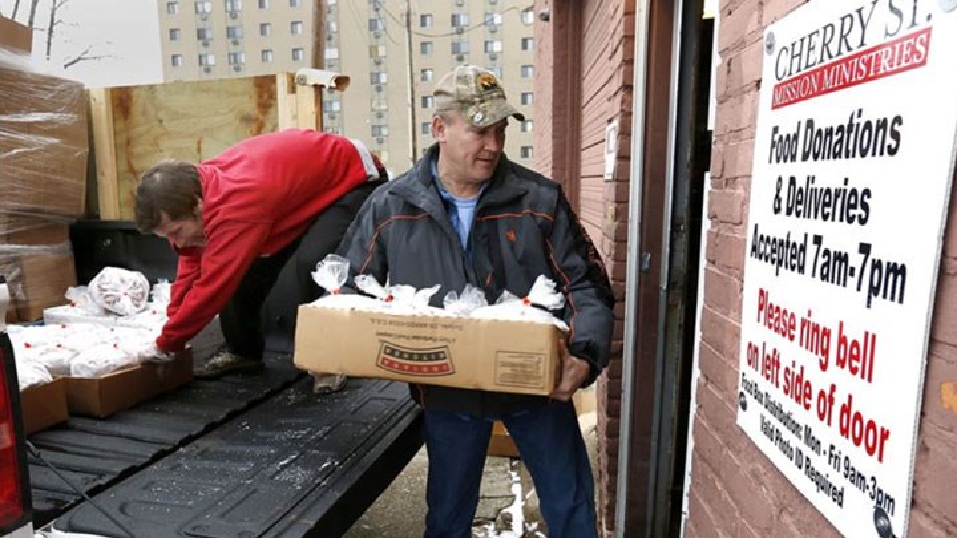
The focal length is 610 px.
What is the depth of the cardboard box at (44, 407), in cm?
260.2
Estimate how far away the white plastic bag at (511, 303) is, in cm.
198.0
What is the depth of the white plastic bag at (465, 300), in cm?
197.7
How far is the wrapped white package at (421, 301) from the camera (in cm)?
200.4
